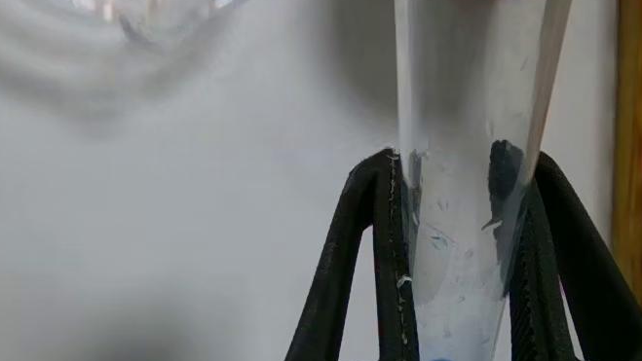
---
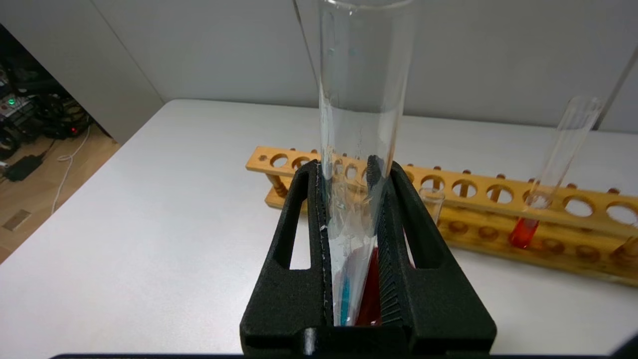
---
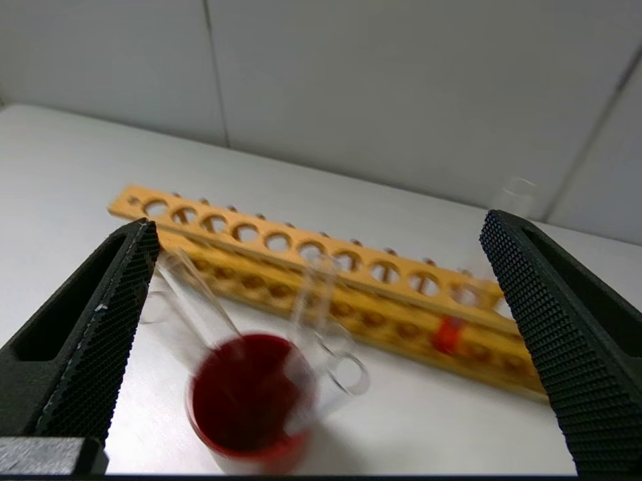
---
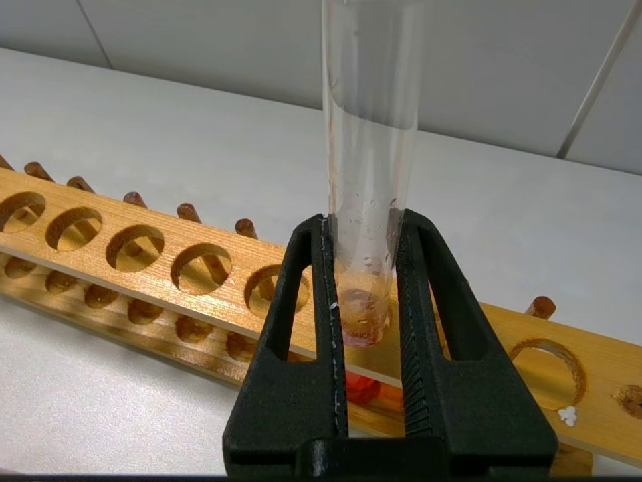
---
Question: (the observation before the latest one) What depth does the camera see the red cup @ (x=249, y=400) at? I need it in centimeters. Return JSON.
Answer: {"answer_cm": 29.9}

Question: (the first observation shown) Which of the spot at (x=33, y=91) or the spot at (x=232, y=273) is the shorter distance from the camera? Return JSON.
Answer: {"answer": "spot at (x=33, y=91)"}

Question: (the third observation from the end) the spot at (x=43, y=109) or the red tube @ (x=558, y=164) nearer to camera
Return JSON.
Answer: {"answer": "red tube @ (x=558, y=164)"}

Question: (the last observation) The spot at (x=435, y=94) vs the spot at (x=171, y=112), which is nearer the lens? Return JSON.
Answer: {"answer": "spot at (x=435, y=94)"}

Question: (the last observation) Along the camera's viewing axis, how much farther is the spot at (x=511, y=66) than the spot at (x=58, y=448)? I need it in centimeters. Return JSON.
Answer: {"answer_cm": 5.9}

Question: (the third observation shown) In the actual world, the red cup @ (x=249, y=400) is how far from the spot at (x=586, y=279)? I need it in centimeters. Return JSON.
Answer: {"answer_cm": 25.0}

